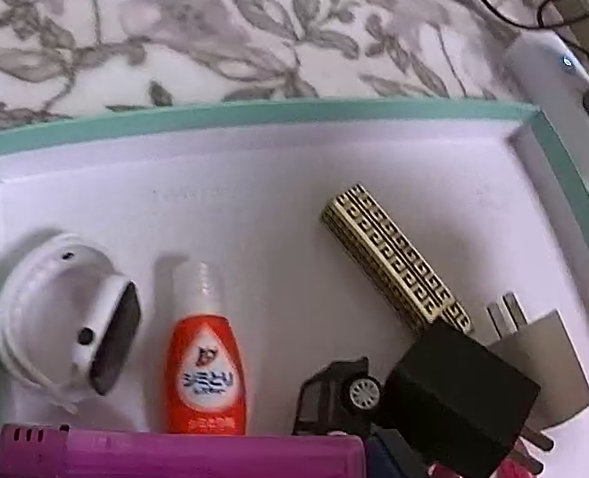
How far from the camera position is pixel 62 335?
18.4cm

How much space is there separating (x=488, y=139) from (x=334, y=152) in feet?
0.346

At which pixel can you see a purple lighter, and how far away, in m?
(177, 475), 0.100 m

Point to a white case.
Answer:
(66,323)

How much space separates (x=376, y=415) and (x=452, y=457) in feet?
0.107

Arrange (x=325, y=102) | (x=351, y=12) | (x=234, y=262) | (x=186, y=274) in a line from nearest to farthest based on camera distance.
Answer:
(x=186, y=274)
(x=234, y=262)
(x=325, y=102)
(x=351, y=12)

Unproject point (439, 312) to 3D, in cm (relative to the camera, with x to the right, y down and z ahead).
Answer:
(6.1, 2.9, 22.1)

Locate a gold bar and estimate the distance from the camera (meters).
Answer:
(396, 265), 0.226 meters

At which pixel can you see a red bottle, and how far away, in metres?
[203,362], 0.178 metres

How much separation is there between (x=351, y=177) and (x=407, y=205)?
3.1 cm

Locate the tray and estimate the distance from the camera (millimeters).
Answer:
(254, 113), 234 millimeters

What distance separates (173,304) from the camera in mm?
196

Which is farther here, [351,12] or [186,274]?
[351,12]

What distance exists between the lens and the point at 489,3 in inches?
14.32

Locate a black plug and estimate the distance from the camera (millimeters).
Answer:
(460, 403), 175 millimeters

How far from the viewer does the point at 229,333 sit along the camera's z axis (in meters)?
0.190

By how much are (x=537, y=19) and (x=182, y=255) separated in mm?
386

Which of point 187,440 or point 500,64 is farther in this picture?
point 500,64

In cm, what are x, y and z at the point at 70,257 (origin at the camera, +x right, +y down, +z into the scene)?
(-8.4, 0.6, 19.3)

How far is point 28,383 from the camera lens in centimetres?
15.8

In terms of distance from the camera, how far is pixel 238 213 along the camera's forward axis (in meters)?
0.234

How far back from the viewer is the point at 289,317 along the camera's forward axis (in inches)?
8.60

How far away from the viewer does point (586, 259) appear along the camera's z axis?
0.906ft
